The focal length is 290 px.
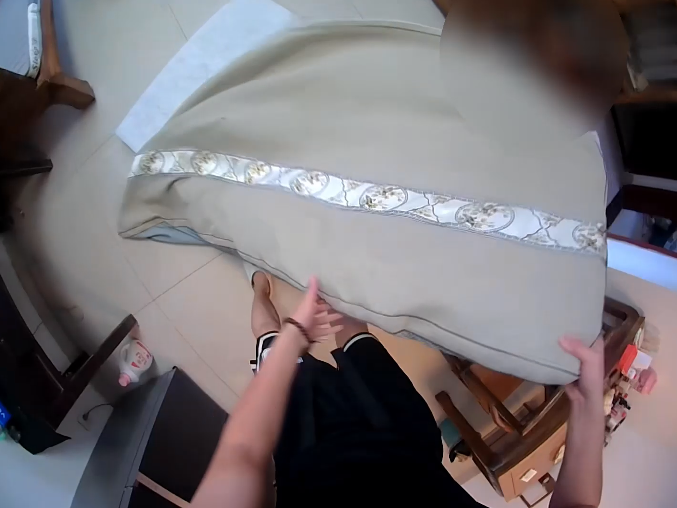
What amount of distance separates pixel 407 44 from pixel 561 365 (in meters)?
1.068

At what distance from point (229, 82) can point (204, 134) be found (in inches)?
8.89

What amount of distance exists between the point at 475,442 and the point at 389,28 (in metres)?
2.260

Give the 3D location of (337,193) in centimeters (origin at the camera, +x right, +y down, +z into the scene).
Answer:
(-0.3, -16.7, 79.7)

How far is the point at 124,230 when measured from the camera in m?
1.102

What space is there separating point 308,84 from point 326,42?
0.182m

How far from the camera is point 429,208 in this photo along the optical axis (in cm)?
62.1

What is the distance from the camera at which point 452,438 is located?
1582 mm

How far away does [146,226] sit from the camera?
43.44 inches

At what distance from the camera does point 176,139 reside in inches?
38.18

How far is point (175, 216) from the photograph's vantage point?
1089 millimetres

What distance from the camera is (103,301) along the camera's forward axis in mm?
1239

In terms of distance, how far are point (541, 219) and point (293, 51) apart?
964 millimetres

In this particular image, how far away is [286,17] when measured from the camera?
3.359ft

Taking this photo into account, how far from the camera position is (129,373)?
3.481ft

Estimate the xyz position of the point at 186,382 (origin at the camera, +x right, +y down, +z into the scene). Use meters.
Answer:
(-0.838, 0.722, 1.356)

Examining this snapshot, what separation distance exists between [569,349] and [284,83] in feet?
3.722

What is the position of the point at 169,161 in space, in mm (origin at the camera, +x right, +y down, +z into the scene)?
(-688, -366, 1004)
